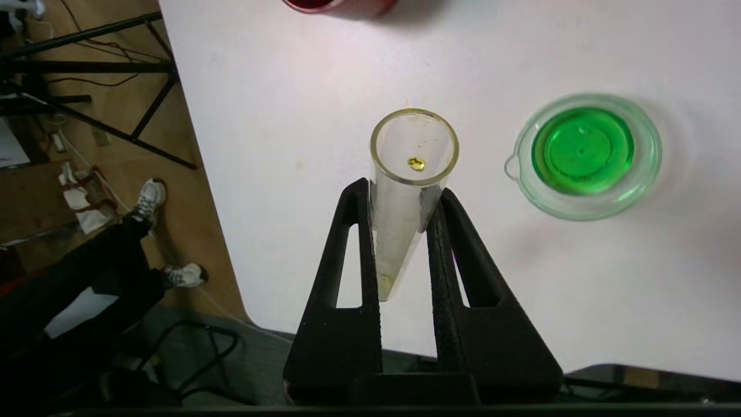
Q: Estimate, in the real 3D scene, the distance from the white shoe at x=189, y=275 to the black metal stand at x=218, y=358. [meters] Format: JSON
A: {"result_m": 0.510}
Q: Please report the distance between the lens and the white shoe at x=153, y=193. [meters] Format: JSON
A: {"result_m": 1.769}
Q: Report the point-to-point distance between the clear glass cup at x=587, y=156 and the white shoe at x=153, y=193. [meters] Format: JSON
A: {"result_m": 1.898}
